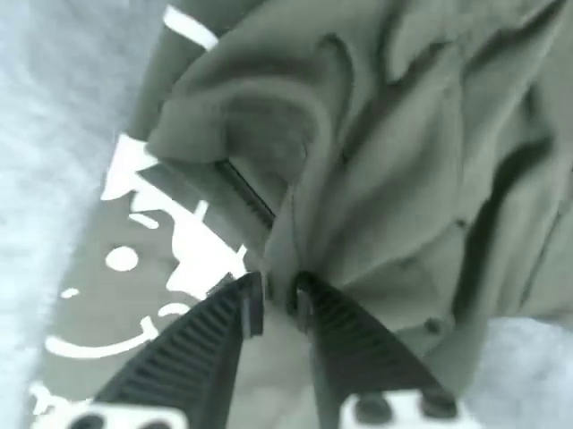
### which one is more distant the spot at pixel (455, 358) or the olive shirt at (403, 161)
the spot at pixel (455, 358)

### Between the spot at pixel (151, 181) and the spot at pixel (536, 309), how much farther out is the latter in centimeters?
2 cm

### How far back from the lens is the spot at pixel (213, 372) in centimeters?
9 cm

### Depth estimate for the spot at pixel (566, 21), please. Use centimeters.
12 cm

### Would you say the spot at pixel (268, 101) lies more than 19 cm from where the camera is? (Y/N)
N

